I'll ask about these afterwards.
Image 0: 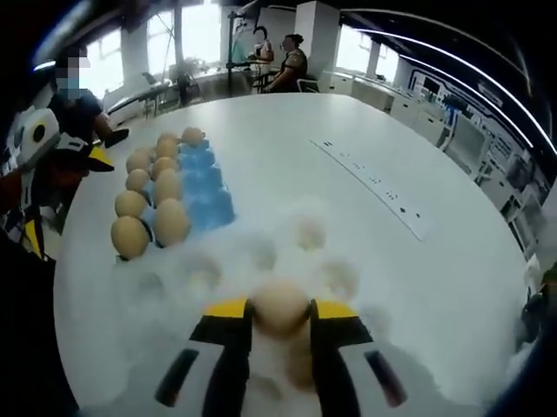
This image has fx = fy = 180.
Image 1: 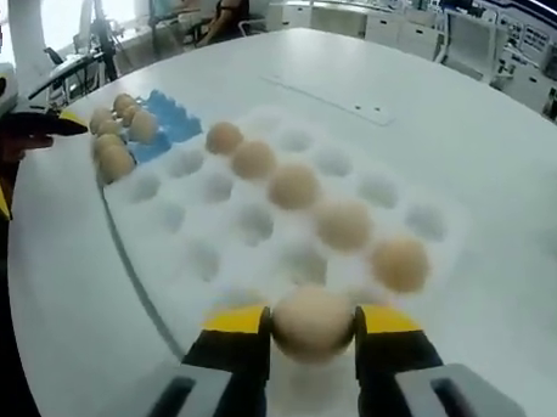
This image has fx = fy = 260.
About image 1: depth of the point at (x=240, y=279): 16.8 cm
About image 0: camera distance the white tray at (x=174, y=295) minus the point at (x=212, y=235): -3.9 cm
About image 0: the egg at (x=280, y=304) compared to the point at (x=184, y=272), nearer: the egg at (x=280, y=304)
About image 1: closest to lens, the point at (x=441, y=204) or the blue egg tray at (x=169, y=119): the point at (x=441, y=204)
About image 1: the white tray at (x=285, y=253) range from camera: 17.9 cm
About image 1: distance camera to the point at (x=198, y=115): 38.6 cm
